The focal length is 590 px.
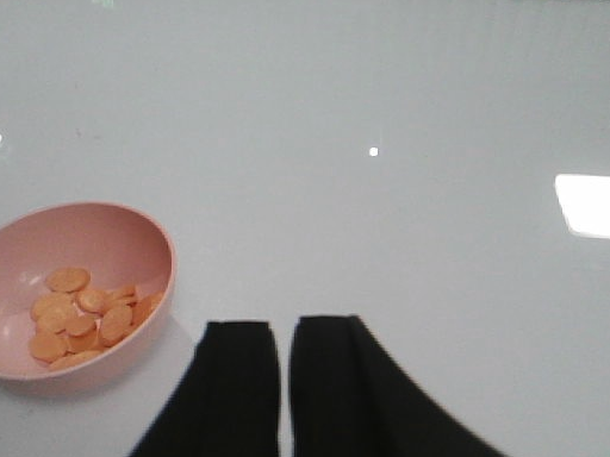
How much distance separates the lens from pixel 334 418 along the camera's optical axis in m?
0.09

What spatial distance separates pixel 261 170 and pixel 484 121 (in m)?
0.22

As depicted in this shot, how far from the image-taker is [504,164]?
1.683 ft

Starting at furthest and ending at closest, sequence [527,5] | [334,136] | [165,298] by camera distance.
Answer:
[527,5], [334,136], [165,298]

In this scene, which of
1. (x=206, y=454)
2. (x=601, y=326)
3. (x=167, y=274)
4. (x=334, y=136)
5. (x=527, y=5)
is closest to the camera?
(x=206, y=454)

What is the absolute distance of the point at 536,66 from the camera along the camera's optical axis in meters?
0.63

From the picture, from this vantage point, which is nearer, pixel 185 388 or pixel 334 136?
pixel 185 388

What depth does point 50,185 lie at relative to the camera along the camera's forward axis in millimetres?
488

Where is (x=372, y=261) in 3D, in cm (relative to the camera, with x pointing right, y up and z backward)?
(4.8, -2.4, -42.9)

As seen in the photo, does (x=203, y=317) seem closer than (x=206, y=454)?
No

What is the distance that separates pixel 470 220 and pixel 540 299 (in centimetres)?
8.2

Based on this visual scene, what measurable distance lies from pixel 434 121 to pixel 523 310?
0.22 m

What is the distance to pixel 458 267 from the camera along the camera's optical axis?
42.7 centimetres

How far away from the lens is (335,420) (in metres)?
0.09

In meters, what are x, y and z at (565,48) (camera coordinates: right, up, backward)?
(0.286, 0.199, -0.660)

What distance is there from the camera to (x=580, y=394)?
1.172 ft

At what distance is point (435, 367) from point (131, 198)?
0.27 meters

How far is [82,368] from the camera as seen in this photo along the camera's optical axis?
0.967ft

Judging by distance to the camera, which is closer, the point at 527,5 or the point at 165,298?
the point at 165,298

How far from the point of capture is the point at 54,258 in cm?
38.9

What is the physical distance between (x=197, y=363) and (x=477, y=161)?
17.92 inches

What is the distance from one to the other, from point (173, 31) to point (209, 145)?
245 millimetres

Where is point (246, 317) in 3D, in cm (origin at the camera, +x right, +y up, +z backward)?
(-3.9, -5.9, -39.0)
